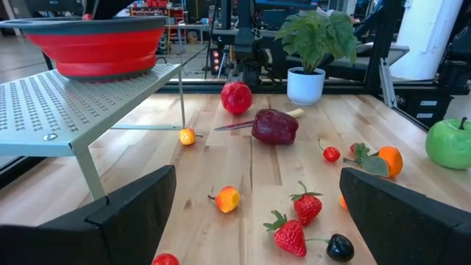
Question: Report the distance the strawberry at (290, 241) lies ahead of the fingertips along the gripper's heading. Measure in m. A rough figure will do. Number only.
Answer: 0.09

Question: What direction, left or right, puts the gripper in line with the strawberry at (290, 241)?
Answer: right

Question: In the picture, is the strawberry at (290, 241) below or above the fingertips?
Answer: below

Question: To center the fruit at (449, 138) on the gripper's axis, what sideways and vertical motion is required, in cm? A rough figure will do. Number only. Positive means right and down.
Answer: 32, 8

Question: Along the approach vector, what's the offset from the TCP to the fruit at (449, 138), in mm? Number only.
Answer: 250

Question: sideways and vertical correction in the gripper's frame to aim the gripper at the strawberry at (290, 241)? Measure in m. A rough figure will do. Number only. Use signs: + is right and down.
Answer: 0.04, 0.13

